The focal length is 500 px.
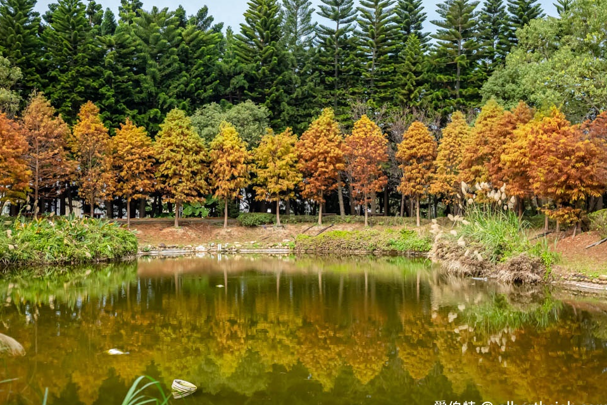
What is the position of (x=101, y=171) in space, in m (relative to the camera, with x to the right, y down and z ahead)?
(-10.93, -1.66, 26.73)

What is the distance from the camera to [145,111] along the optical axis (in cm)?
3408

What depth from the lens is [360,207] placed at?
36.0 m

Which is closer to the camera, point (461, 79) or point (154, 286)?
point (154, 286)

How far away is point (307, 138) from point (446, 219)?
29.8 ft

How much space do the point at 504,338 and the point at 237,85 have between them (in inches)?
1174

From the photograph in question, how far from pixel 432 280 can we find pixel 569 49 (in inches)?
614

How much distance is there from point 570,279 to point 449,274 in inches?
124

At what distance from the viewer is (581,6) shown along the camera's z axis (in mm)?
22811

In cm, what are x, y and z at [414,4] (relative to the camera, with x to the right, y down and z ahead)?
(827, -1478, 3729)

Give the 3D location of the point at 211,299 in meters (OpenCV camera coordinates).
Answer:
(-1.97, 2.06, 10.51)

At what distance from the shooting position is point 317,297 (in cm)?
1078

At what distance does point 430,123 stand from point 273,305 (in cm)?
2482

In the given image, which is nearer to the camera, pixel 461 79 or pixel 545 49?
pixel 545 49

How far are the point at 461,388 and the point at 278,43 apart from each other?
33.1m

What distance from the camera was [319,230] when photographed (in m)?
27.3

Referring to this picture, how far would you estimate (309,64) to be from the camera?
35560 millimetres

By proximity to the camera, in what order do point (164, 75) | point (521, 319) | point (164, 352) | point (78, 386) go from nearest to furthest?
point (78, 386) → point (164, 352) → point (521, 319) → point (164, 75)

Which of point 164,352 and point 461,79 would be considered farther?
point 461,79

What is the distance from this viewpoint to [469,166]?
921 inches

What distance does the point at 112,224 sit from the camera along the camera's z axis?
19.7m

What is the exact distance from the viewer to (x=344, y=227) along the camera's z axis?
91.4 ft

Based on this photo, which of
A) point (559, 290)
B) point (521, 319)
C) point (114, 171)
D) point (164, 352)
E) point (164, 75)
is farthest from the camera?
point (164, 75)
